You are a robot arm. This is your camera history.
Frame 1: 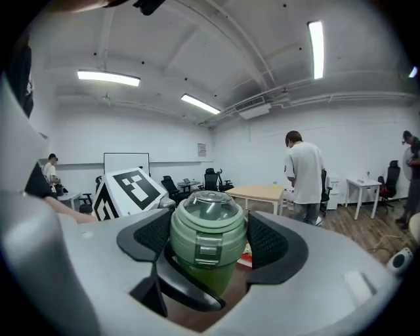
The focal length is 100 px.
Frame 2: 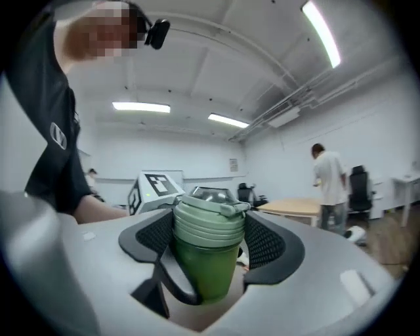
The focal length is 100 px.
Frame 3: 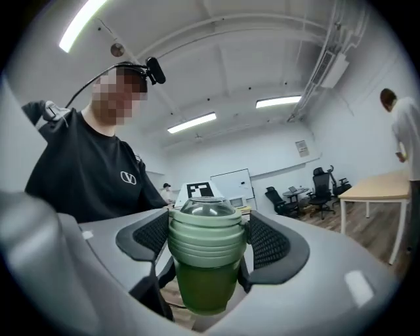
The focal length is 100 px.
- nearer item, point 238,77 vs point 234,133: point 238,77
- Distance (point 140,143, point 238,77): 3.42 metres
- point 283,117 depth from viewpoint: 2.87 metres
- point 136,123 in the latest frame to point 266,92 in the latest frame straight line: 3.94 metres
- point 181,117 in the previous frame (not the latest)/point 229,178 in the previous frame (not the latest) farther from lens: point 229,178 in the previous frame (not the latest)
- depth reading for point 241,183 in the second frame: 3.29 metres
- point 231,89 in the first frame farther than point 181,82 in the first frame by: 0.35 metres
